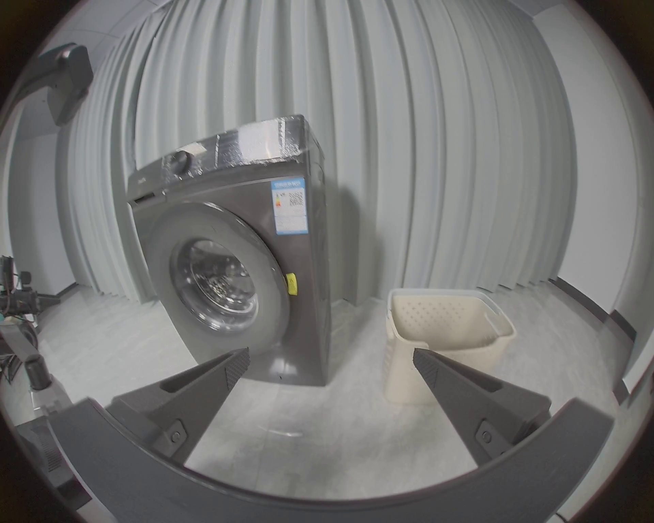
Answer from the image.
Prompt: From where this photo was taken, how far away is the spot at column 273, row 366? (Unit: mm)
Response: Roughly 559 millimeters from the viewpoint.

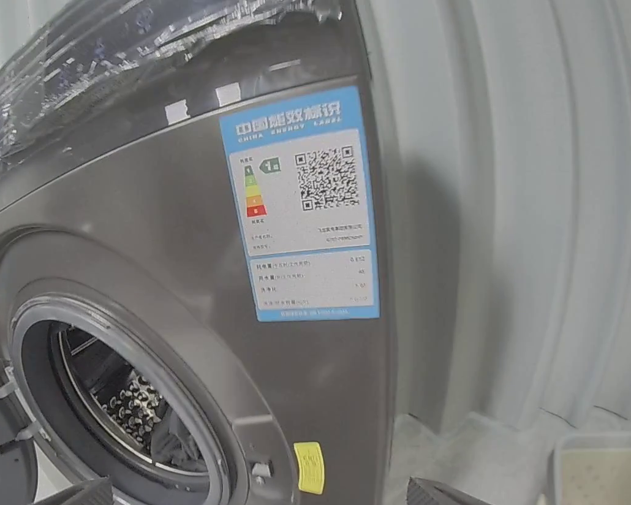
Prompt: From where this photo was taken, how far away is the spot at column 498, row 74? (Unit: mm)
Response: Roughly 623 millimeters from the viewpoint.

